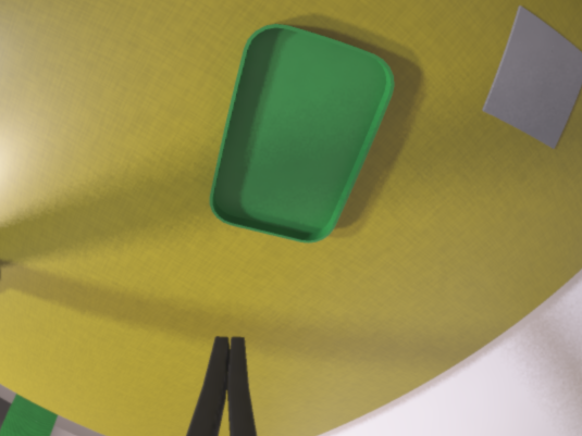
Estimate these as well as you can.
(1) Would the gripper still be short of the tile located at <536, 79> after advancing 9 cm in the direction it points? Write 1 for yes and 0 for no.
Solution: 1
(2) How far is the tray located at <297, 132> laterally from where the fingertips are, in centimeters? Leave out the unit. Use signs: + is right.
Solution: 3.2
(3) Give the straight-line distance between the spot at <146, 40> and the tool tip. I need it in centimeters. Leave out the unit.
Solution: 17.8
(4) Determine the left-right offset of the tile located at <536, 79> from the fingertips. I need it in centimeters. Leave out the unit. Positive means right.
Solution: 19.9
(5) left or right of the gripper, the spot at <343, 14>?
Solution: right
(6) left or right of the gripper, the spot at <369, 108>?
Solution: right
